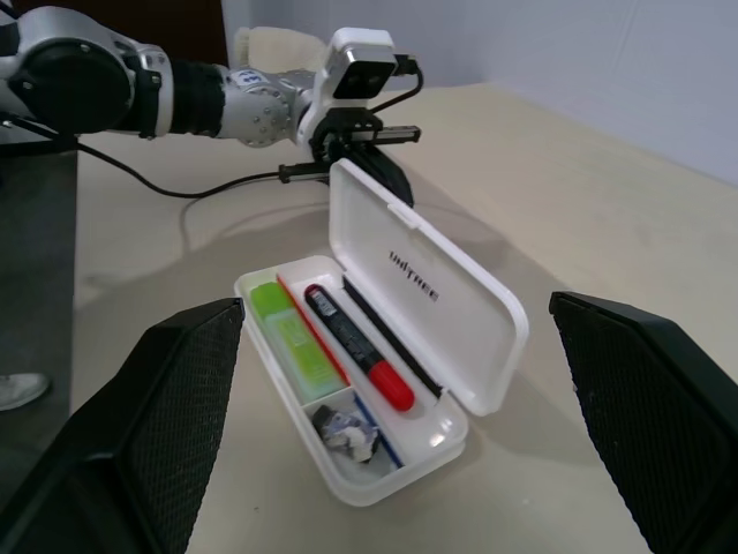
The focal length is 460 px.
<question>Is the spot at pixel (647, 481) more in the foreground than the spot at pixel (172, 223)?</question>
<answer>yes</answer>
<question>Is the spot at pixel (83, 106) more in the foreground than the spot at pixel (490, 231)?</question>
<answer>yes</answer>
<question>Is the spot at pixel (391, 356) more in the foreground than the spot at pixel (332, 285)?</question>
<answer>yes</answer>
<question>distance from camera to the spot at pixel (437, 257) (millimeters)? Answer in a sentence.</question>
<answer>The spot at pixel (437, 257) is at a depth of 267 millimeters.</answer>
<question>what's the real distance the spot at pixel (437, 257) to the spot at pixel (172, 223)
[millimeters] Answer in a sentence.</question>
<answer>distance from the spot at pixel (437, 257) to the spot at pixel (172, 223) is roughly 277 millimeters</answer>
<question>Between the spot at pixel (647, 481) and the spot at pixel (83, 106), how far is it (millimeters)? Answer in a sentence.</question>
<answer>The segment joining the spot at pixel (83, 106) and the spot at pixel (647, 481) has a length of 329 millimeters.</answer>
<question>The spot at pixel (391, 356) is how far from the spot at pixel (332, 285) (millimeters)? Answer in a sentence.</question>
<answer>A string stretched from the spot at pixel (332, 285) to the spot at pixel (391, 356) would measure 87 millimeters.</answer>
